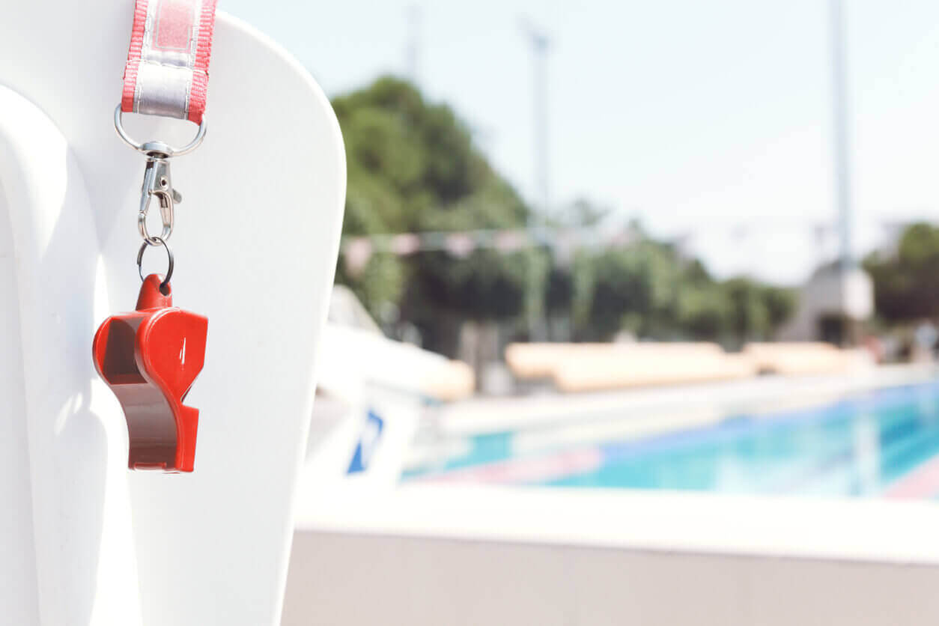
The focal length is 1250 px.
The red whistle is approximately 1.0 inches in width.
The metal clasp is approximately 0.5 inches in width.
The longest visible dimension of the red whistle is 2.1 inches.
The range from the camera to the red whistle is 13.2 inches.
